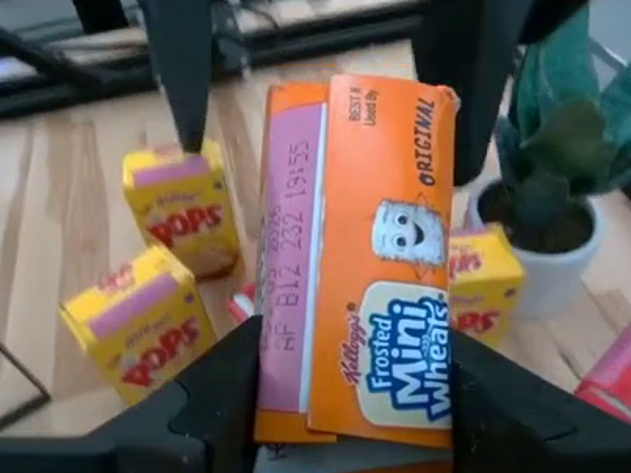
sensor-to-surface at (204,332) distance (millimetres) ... 334
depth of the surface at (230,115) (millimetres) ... 606
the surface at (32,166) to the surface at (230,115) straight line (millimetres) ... 234
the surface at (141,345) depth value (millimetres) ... 296
